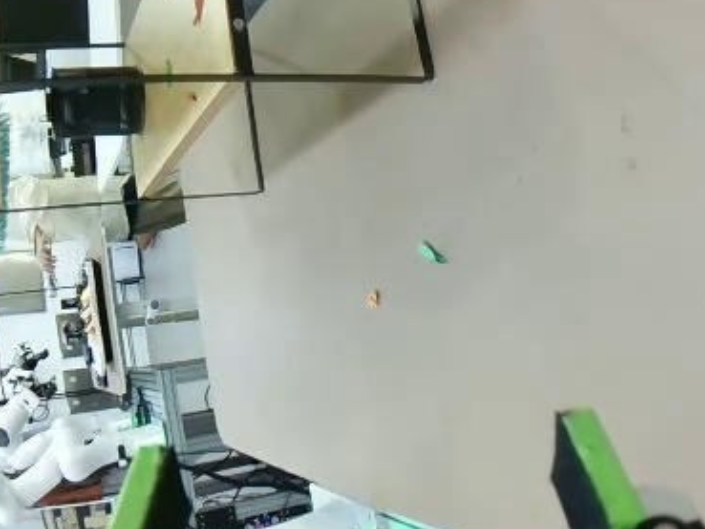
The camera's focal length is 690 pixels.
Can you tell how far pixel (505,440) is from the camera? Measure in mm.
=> 490
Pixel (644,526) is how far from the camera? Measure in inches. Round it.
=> 4
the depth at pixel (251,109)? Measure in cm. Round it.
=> 88
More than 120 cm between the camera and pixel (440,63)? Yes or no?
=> no
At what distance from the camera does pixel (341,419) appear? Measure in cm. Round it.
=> 74
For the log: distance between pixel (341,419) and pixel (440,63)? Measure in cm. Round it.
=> 41
